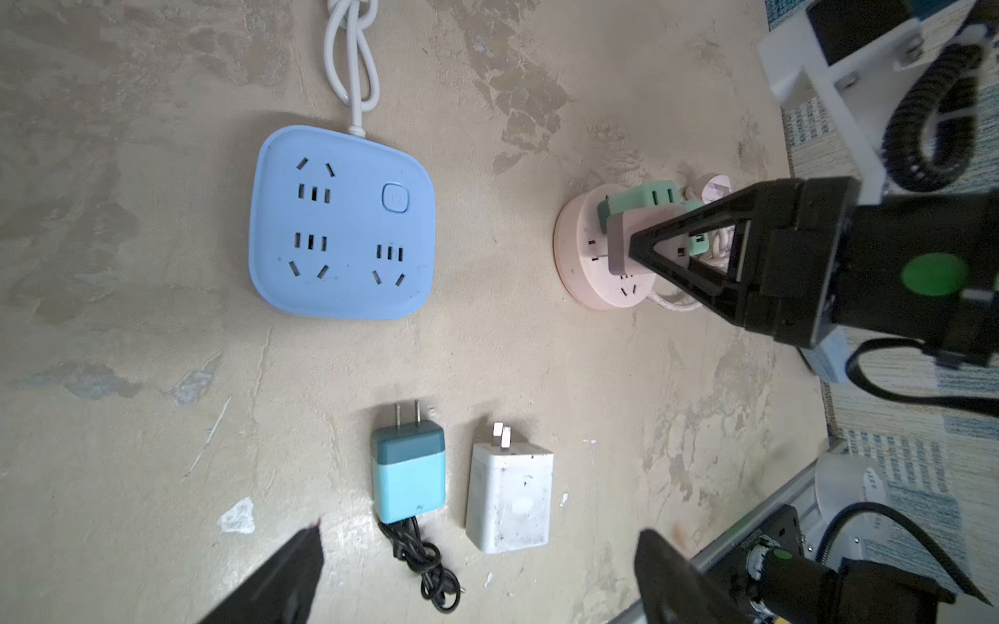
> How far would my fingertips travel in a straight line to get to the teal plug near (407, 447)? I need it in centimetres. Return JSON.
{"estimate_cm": 12.5}
